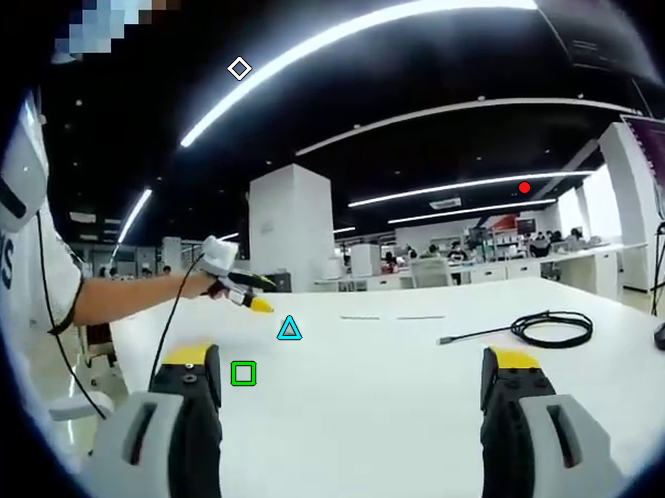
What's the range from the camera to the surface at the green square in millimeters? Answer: Around 299 millimetres.
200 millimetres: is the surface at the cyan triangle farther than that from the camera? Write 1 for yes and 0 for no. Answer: 1
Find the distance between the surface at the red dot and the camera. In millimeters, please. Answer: Looks like 4240 millimetres.
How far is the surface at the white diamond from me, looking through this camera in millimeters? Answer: The surface at the white diamond sits about 1611 millimetres away.
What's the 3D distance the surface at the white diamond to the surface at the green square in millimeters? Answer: Estimated: 2491 millimetres.
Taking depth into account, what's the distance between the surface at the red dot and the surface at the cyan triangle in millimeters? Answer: Just about 6447 millimetres.
